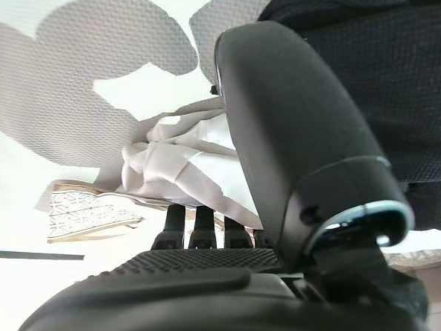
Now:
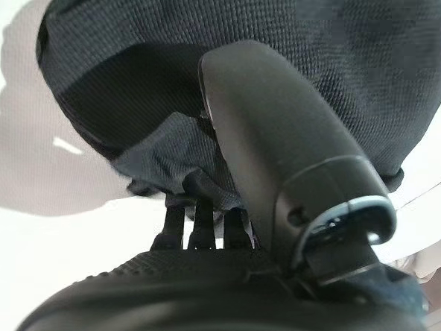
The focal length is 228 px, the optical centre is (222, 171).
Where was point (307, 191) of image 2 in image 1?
on the gripper
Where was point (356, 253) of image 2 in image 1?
on the gripper
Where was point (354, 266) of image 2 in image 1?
on the gripper
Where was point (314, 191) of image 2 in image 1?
on the gripper
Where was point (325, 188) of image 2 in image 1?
on the gripper
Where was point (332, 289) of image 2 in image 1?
on the gripper
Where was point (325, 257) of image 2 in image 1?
on the gripper
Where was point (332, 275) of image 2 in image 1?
on the gripper
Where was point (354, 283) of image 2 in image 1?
on the gripper
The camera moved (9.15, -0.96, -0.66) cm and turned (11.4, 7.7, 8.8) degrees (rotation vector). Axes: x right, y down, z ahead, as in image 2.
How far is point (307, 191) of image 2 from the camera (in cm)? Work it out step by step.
Same point in image 1: it moves with the camera, so can't triangulate
Estimated depth ~ 5.2 cm
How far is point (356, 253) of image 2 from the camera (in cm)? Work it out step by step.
Same point in image 1: it moves with the camera, so can't triangulate
Estimated depth ~ 5.4 cm
